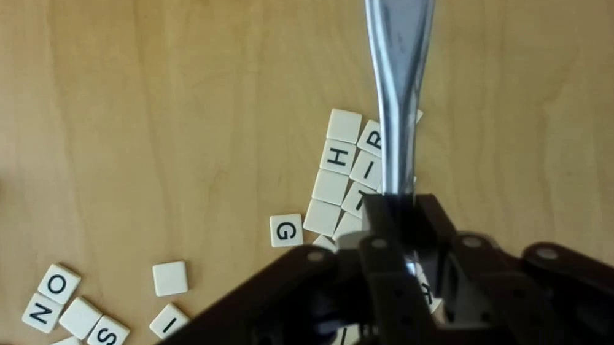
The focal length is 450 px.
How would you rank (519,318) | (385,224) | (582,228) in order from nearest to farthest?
(519,318), (385,224), (582,228)

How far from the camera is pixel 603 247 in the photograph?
0.27m

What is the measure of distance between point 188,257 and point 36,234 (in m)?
0.10

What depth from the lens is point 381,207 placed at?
6.11 inches

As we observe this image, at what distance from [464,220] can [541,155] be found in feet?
0.20

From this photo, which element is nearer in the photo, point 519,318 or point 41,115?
point 519,318

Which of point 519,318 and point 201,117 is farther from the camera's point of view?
point 201,117

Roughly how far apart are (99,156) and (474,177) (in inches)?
9.09

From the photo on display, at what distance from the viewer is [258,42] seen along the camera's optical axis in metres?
0.28

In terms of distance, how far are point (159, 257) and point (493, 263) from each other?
0.21 metres

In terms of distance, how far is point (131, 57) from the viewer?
0.28 meters

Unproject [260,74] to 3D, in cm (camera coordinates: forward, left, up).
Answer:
(28.0, 2.9, 6.1)

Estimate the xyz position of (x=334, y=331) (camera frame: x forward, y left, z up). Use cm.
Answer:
(12.5, -0.8, -4.4)

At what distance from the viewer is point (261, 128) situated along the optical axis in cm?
27.8

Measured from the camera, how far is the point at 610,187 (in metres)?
0.27

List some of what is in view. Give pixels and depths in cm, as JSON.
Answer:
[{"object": "scrabble letters", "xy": [330, 186], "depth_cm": 27.2}, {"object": "butter knife", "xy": [401, 38], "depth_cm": 14.6}]

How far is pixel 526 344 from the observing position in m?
0.08

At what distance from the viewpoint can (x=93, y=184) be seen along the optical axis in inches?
11.12
